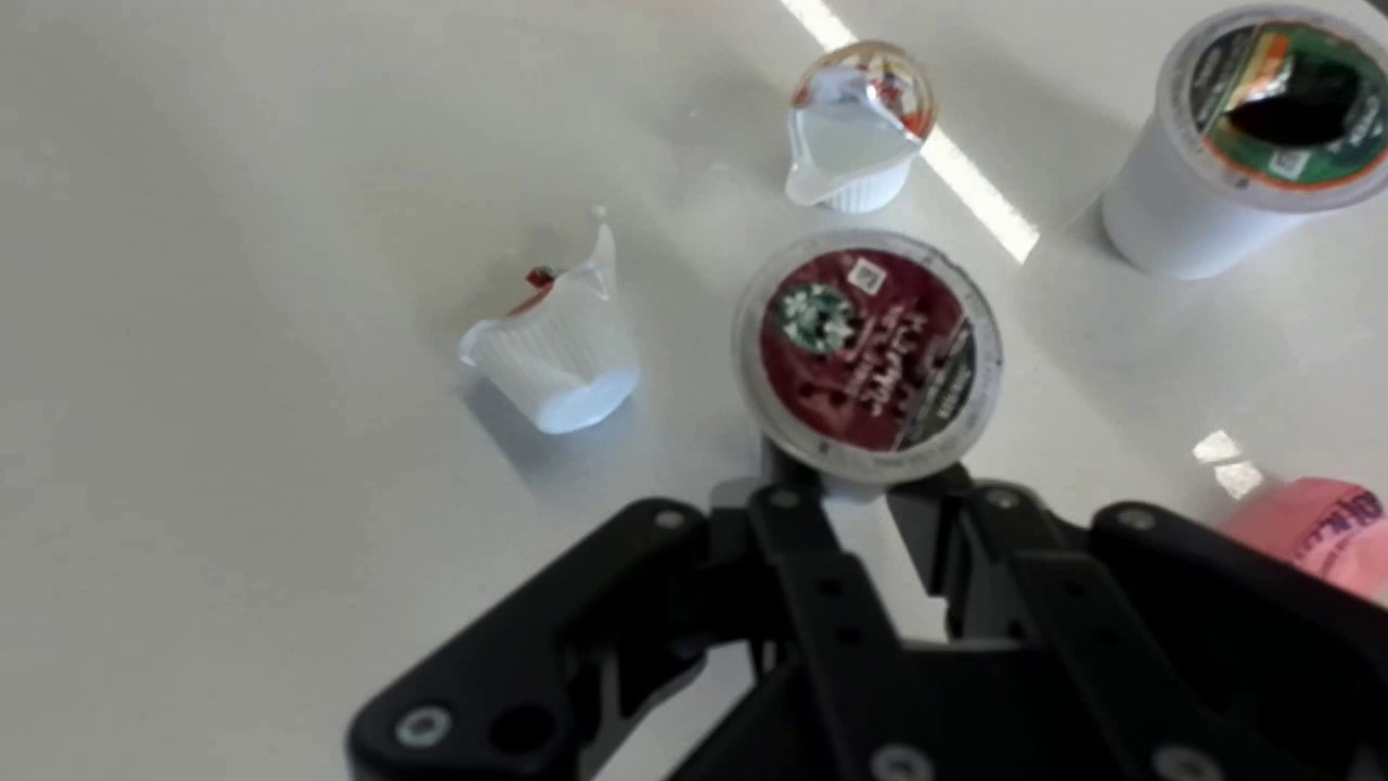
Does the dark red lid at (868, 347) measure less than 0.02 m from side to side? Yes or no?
No
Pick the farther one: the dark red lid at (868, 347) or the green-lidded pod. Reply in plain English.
That's the green-lidded pod.
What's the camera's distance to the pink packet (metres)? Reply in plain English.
Looks like 0.168 m.
